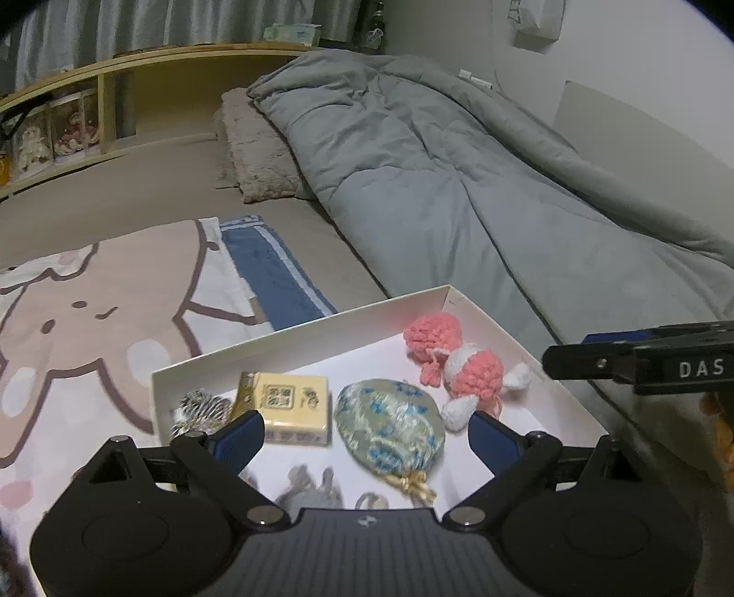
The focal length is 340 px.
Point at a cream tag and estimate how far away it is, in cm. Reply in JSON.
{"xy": [296, 406], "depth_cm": 25.2}
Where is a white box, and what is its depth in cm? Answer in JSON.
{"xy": [298, 330], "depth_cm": 28.8}
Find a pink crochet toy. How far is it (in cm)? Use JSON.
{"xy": [459, 363], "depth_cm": 28.9}
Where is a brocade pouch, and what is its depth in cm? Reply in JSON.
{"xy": [390, 424], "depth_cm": 24.2}
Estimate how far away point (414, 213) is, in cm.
42.9
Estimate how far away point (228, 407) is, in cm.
24.2
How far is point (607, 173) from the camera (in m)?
0.443
